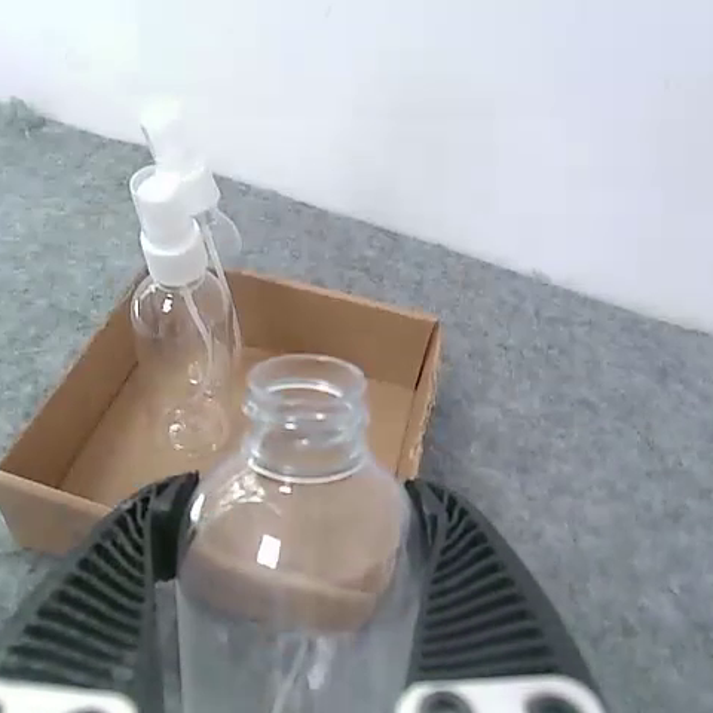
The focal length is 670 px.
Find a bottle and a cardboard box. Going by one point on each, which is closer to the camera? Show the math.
Bottle: at (180, 308), depth: about 27.2 cm
Cardboard box: at (88, 452), depth: about 32.9 cm
Comparison: 27.2 < 32.9
Closer to the camera: bottle
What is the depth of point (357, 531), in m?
0.115
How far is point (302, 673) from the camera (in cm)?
11.6
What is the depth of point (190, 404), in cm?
34.0
